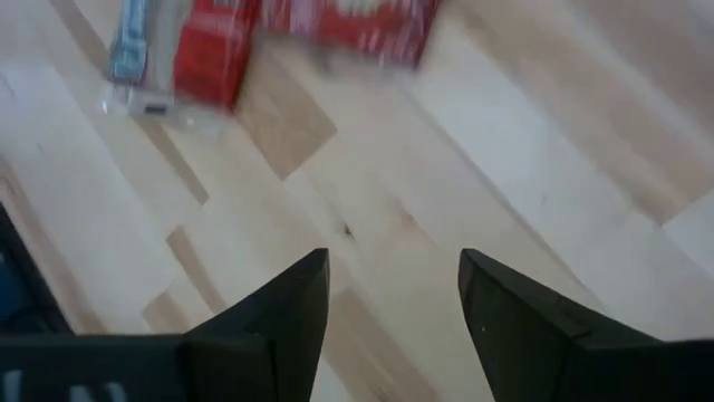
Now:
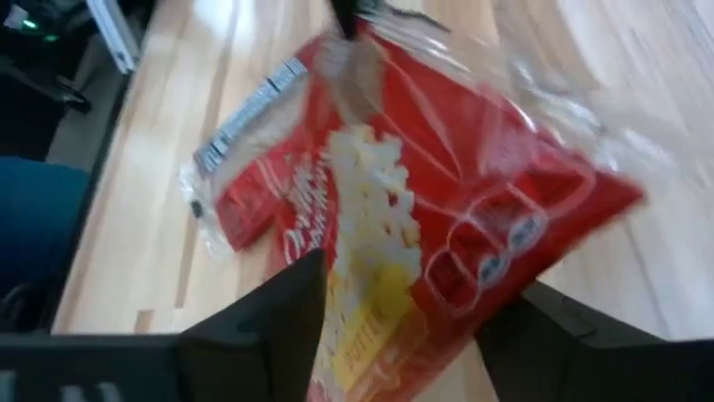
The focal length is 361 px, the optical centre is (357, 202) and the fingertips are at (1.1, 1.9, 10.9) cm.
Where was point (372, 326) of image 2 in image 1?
out of view
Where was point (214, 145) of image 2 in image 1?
[126, 45]
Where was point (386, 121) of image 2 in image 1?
out of view
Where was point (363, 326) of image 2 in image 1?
out of view
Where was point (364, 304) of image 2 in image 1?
out of view
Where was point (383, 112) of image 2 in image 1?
out of view
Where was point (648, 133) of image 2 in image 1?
out of view
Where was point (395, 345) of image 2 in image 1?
out of view
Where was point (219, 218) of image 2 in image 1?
[190, 95]
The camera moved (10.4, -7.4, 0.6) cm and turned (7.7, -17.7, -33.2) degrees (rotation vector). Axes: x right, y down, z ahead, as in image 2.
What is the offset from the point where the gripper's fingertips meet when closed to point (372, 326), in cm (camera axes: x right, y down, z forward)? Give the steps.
In image 1: out of view, so can't triangulate
Depth: about 10.1 cm
Right of the camera = (x - centre x) * depth / focal length = (372 - 357) * 10.1 / 361 = 0.4 cm
Down from the camera = (y - centre y) * depth / focal length = (326 - 202) * 10.1 / 361 = 3.5 cm
Offset = (right, down, depth) - fingertips = (0.4, 3.5, 10.1) - (1.1, 1.9, 10.9) = (-0.7, 1.6, -0.8) cm
Between the fingers? maybe
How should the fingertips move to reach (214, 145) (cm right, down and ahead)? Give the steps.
In image 1: (126, 45)
Lens distortion: small
Corrected for the turn = (126, 45) rotated by (-7.7, 17.7, 33.2) degrees = (352, 54)
Disparity in x = 352 - 214 = 138 px
Pixels from centre = 352 - 357 = -5 px
Depth = (focal length * move right - pixels from centre * move ahead) / disparity = (361 * 10.4 - (-5) * 0.6) / 138 = (3754.4 - (-3)) / 138 = 3757.4 / 138 = 27.2 cm
Right of the camera = (x - centre x) * depth / focal length = (214 - 357) * 27.2 / 361 = -10.8 cm
Down from the camera = (y - centre y) * depth / focal length = (145 - 202) * 27.2 / 361 = -4.3 cm
Offset = (right, down, depth) - fingertips = (-10.8, -4.3, 27.2) - (1.1, 1.9, 10.9) = (-11.9, -6.2, 16.3) cm
Between the fingers? no
